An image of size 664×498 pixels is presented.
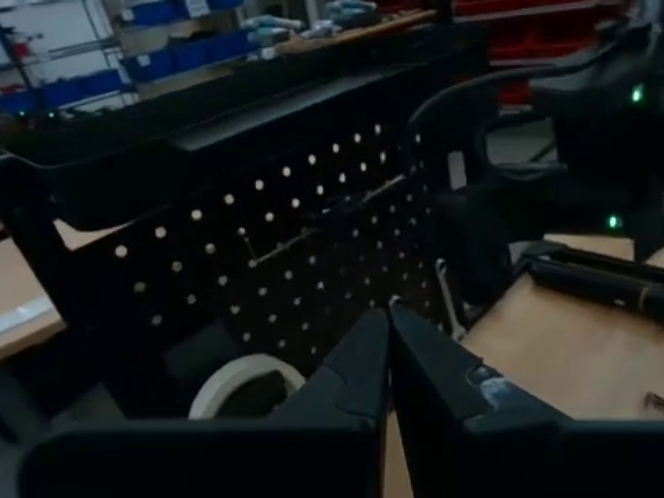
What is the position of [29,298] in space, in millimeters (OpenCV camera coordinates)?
(-714, 116, 1073)

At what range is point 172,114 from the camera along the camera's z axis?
0.46 m

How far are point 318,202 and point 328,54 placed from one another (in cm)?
23.7

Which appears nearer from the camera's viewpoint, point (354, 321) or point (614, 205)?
point (614, 205)

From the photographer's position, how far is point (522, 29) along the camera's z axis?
315.0 centimetres

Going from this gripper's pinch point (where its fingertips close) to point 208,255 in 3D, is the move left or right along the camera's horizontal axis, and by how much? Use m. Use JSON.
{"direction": "left", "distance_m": 0.117}

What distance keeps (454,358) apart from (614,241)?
863 millimetres

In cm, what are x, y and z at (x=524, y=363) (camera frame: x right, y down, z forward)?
(26.4, 15.6, 60.0)

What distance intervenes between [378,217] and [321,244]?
0.284ft

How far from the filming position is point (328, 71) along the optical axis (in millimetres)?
575

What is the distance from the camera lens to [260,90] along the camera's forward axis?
52.1cm

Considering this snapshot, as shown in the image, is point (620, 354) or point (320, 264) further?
point (620, 354)

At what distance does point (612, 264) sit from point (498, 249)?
49.2 cm

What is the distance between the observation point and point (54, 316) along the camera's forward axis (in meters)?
0.97

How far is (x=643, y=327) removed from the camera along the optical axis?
607 mm

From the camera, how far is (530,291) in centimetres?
72.7

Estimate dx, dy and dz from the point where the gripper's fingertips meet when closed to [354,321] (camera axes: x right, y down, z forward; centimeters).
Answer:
(1.3, 6.5, 41.2)

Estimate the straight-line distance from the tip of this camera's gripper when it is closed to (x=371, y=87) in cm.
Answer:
26.8

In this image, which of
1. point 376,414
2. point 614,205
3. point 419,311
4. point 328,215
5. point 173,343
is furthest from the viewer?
point 419,311

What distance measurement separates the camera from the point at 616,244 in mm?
775

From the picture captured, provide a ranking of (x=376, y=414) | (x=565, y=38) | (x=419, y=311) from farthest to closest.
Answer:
1. (x=565, y=38)
2. (x=419, y=311)
3. (x=376, y=414)

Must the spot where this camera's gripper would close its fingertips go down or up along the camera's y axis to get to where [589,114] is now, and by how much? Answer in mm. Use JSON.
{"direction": "up", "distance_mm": 100}

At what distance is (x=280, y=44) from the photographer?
3.60 m

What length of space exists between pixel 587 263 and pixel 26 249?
2.490ft

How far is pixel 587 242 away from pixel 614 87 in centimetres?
63.4

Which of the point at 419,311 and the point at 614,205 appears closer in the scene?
the point at 614,205

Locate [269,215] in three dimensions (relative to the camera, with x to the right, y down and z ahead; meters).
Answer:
(-0.058, -0.031, 0.416)
